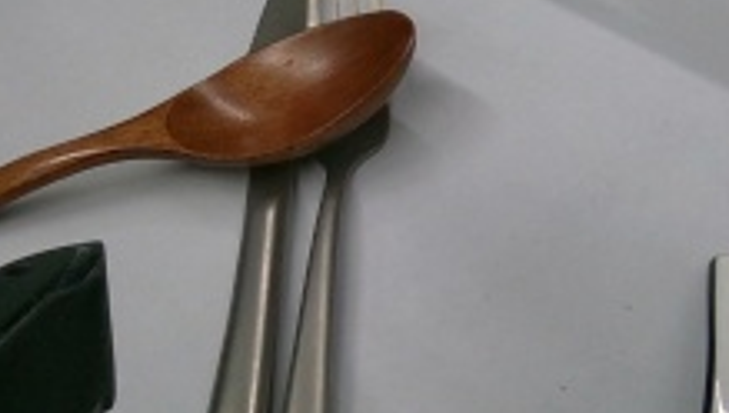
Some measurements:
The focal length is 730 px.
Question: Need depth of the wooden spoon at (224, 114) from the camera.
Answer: 175 millimeters, roughly.

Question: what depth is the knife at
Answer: I'd say 146 millimeters.

